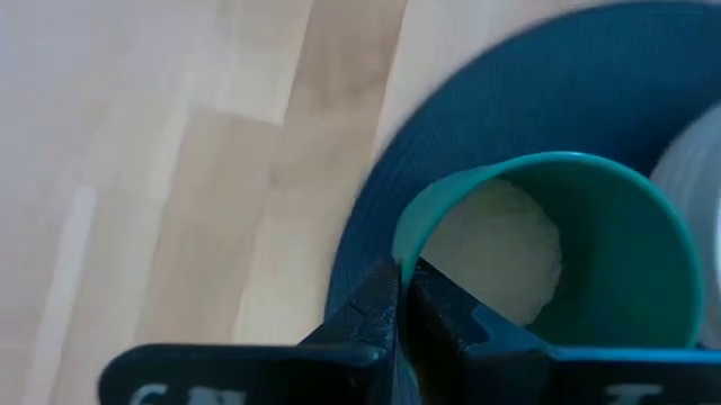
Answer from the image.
Prompt: How far does the surface at (295, 29) lie from the point of view of this shot? Round it. Answer in a sentence.
Response: Its depth is about 19 cm.

Prompt: What depth does the camera see the surface at (266, 252) at? Round it. Answer in a sentence.
Response: The surface at (266, 252) sits about 19 cm away.

Prompt: depth of the surface at (611, 86)
Round it. Tell me briefly.
Response: 20 cm from the camera.

Prompt: Please tell me whether the surface at (564, 199) or the surface at (248, 125) is farther from the camera. Tell me briefly.
Response: the surface at (248, 125)

Prompt: how far away is the surface at (90, 38) from the camera in this shot
Round it. Tell me briefly.
Response: Approximately 18 cm.

Prompt: Judge whether the surface at (139, 33) lies more than 30 cm away from the camera. (Y/N)
Response: N

